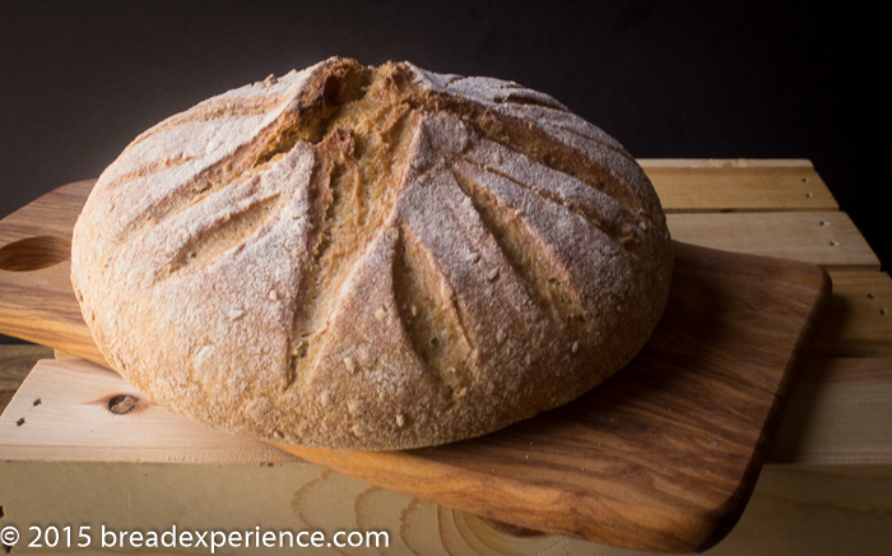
Query: how far away is the loaf of bread located at <372, 256> from the camera in this shot
Result: 0.441 m
Query: how far away is pixel <605, 315> from the camera in this shot
Result: 0.461 m
Query: how far away is pixel <366, 325> from the camera in this shot
Result: 0.432 m
Query: how far away is pixel <367, 374> from the camera in this shot
Result: 0.430 m
Query: how far away is pixel <417, 227> from the camera in this shot
Result: 0.448 m
Query: What's the 3D distance pixel <417, 227> to the loaf of bread located at <372, 256>?
Result: 0.023 m
